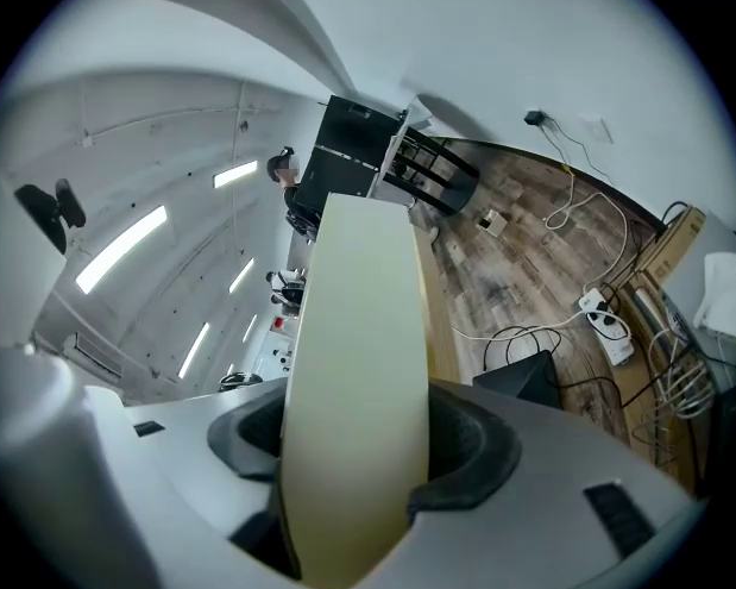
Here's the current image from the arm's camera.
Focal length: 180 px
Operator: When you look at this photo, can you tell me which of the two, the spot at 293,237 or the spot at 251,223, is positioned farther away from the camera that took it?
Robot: spot at 293,237
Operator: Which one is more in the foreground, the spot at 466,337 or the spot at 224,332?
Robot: spot at 466,337
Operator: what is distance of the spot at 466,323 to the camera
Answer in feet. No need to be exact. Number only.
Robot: 3
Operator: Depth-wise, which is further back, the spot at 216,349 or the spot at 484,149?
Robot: spot at 216,349
